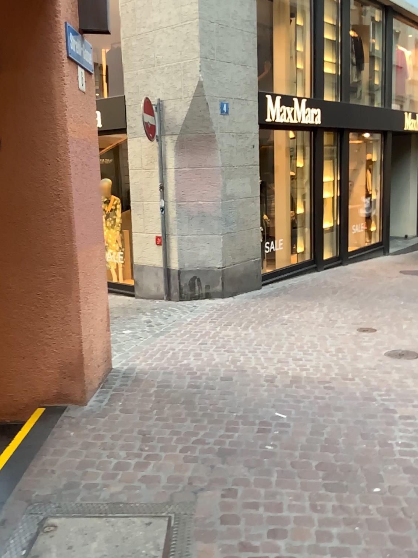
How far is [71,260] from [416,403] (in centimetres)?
246

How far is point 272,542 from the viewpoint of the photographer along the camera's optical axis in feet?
7.90

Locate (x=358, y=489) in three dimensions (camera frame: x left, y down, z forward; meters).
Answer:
(-0.70, 0.98, 2.81)

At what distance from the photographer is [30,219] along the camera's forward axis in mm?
3670

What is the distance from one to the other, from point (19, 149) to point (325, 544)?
9.01ft

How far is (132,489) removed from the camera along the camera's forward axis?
2.81 metres

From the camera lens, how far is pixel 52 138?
11.8 ft

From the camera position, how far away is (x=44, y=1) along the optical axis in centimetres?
342

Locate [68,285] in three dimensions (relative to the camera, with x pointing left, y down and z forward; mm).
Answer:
(927, 42, 3858)

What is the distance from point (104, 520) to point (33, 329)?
1.60 meters

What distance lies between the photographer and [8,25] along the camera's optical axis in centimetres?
345

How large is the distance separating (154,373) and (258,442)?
1487 mm

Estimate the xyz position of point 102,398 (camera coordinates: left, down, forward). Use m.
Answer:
(0.73, 0.82, 4.05)

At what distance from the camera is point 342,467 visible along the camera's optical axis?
3040mm

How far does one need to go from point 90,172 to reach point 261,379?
6.51ft

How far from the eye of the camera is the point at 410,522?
2.54 meters

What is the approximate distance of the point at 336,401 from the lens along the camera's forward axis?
4.00 metres
